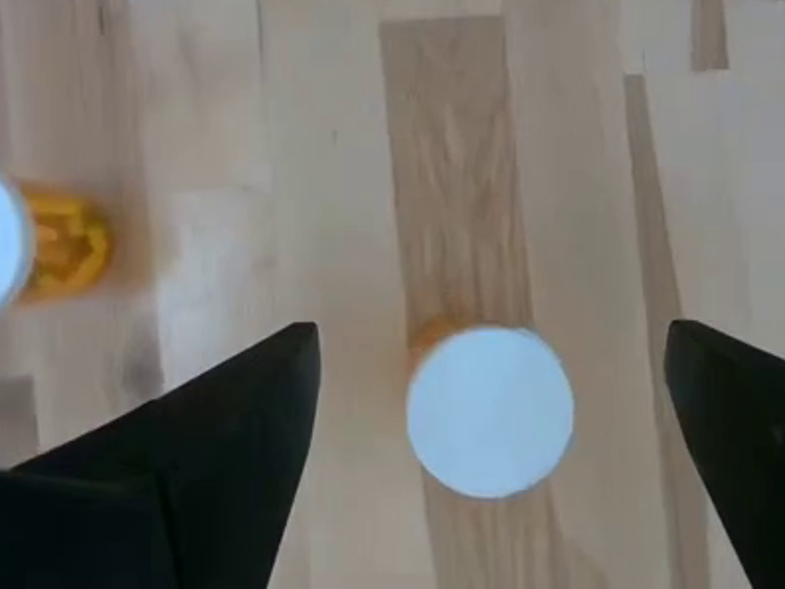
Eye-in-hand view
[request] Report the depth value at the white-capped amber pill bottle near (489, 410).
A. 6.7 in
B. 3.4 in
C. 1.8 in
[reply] A. 6.7 in
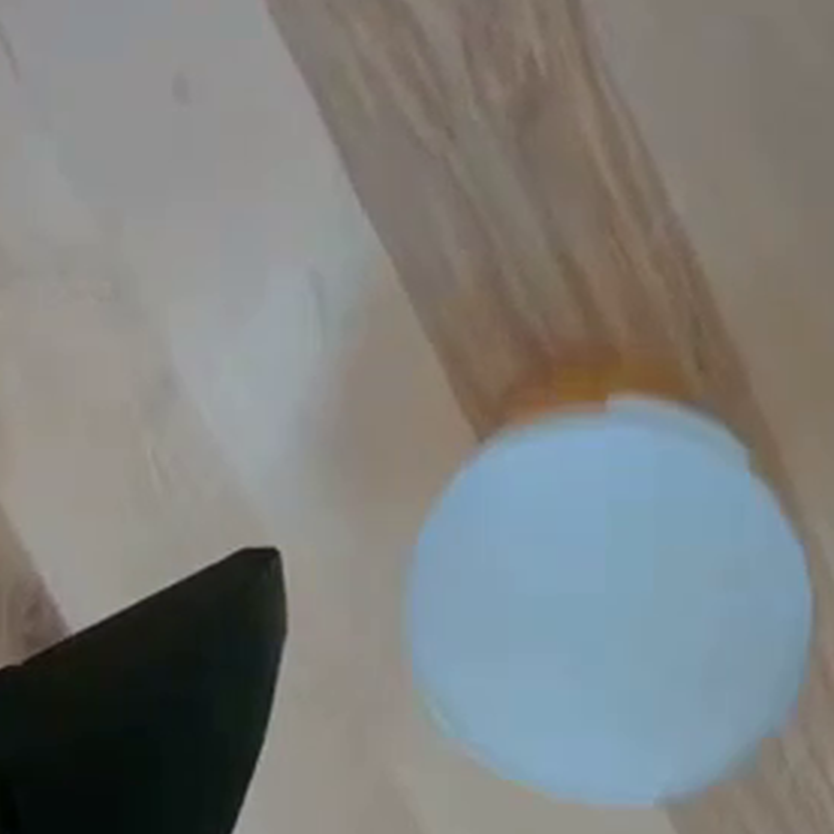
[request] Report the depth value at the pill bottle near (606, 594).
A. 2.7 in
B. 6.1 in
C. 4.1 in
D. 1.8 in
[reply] C. 4.1 in
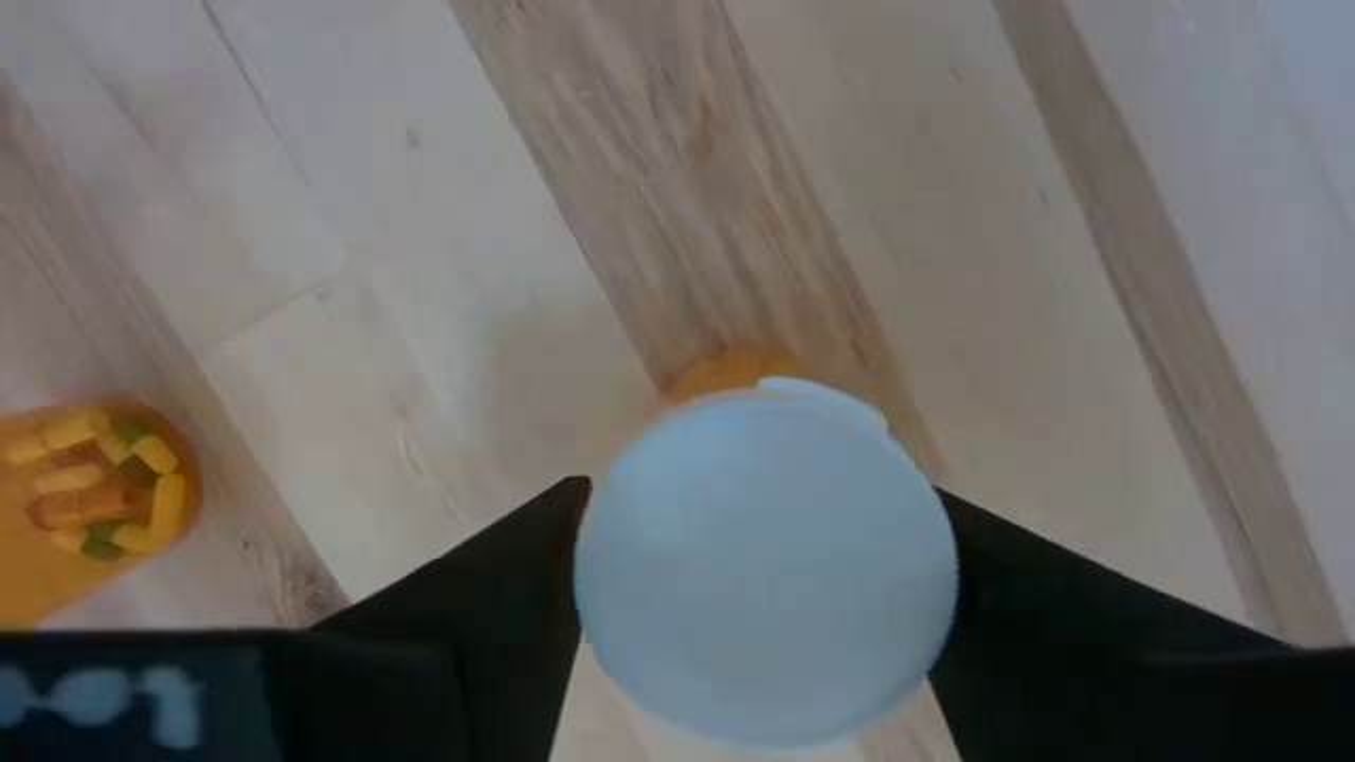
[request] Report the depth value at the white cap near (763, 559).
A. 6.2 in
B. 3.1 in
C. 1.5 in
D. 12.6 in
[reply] B. 3.1 in
